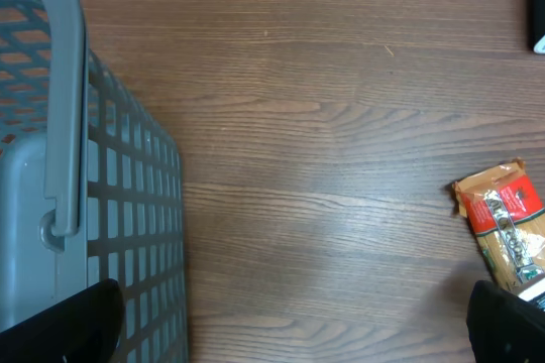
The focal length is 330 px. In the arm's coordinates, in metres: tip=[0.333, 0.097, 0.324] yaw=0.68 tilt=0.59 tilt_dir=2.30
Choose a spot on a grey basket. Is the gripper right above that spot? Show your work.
Grey basket: at (75, 192)
Where the gripper would land: (298, 244)
Gap right in the image ≈ -0.112 m
Gap up in the image ≈ 0.037 m
Image right, in the arm's axes = (cos(yaw), sin(yaw)) = (cos(0.68), sin(0.68)) = (0.778, 0.629)
Image up, in the arm's axes = (-sin(yaw), cos(yaw)) = (-0.629, 0.778)
Move = gap right · image right + gap up · image up = -0.112 · (0.778, 0.629) + 0.037 · (-0.629, 0.778) = (-0.110, -0.042) m
Target = tip + move = (0.333, 0.097) + (-0.110, -0.042) = (0.223, 0.055) m
Distance to move = √((-0.110)² + (-0.042)²) = 0.118 m
Lined up (within 0.02 m)? 0.118 ≥ 0.02, so no
